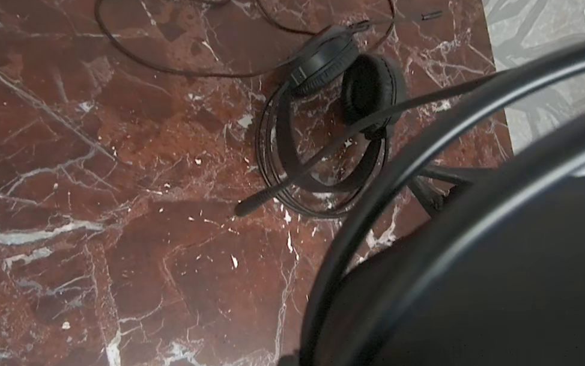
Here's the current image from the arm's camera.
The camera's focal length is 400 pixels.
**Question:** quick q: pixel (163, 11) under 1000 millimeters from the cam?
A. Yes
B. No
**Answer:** A

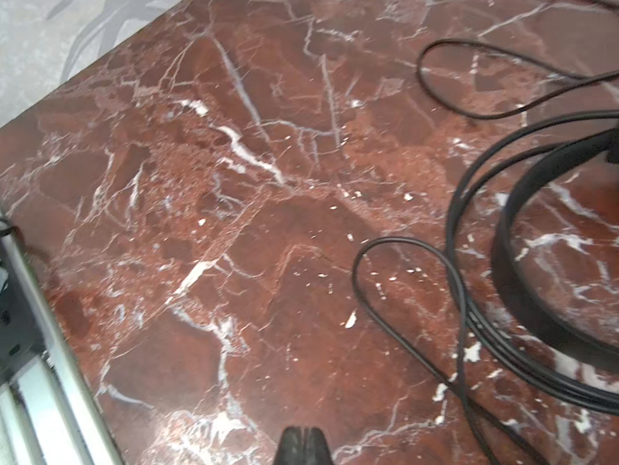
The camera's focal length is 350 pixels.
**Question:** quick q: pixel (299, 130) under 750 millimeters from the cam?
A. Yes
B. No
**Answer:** A

